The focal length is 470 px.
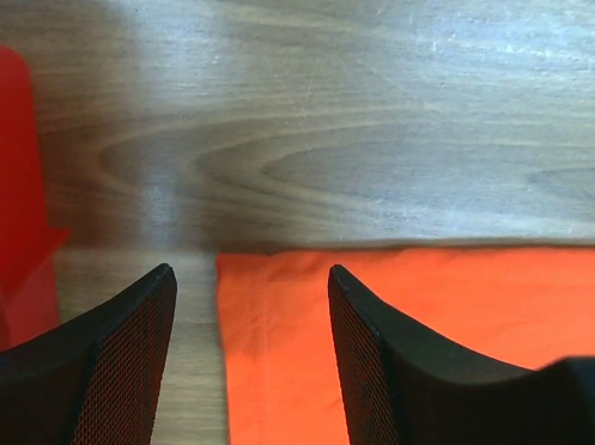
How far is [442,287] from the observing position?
0.610 feet

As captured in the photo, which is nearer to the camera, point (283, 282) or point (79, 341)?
point (79, 341)

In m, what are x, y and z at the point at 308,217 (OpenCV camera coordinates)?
(0.004, -0.002, 0.172)

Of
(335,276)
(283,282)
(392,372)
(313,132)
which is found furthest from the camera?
(283,282)

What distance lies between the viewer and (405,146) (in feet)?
0.54

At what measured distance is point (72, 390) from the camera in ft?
0.24

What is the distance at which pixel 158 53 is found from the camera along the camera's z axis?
146 millimetres

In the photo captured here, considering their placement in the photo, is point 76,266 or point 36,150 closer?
point 36,150

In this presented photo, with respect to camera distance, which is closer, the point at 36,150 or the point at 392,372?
the point at 392,372

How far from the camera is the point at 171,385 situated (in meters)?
0.20

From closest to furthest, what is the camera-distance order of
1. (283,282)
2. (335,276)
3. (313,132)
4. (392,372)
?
(392,372) < (335,276) < (313,132) < (283,282)

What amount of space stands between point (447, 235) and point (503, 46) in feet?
0.22

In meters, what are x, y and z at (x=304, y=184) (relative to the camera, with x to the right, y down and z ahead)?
(0.002, -0.013, 0.167)

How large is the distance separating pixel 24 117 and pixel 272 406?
14.9 centimetres

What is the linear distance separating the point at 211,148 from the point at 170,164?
1.5 centimetres

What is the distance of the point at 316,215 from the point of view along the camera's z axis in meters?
0.17

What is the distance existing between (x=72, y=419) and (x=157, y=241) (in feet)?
0.34

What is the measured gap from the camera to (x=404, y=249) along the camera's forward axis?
179 mm

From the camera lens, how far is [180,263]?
0.575 feet

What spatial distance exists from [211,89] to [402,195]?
0.252 feet

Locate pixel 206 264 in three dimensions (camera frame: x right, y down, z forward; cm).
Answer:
(-3.5, 1.6, 17.6)

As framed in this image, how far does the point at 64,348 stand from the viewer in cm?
8.1

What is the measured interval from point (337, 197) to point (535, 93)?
7.5 centimetres
